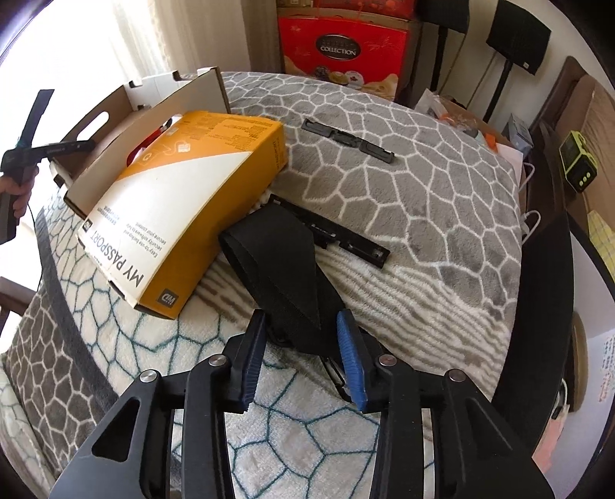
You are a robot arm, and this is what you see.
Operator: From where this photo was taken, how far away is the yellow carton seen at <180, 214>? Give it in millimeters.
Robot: 112 millimeters.
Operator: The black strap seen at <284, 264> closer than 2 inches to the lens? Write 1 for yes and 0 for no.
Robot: 0
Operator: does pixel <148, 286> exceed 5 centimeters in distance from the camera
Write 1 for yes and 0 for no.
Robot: 1
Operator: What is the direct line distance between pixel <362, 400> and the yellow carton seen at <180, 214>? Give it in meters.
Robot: 0.117 meters.
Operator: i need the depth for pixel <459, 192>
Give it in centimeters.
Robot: 16.5 centimeters.
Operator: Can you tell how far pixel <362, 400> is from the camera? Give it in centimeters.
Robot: 6.2 centimeters.
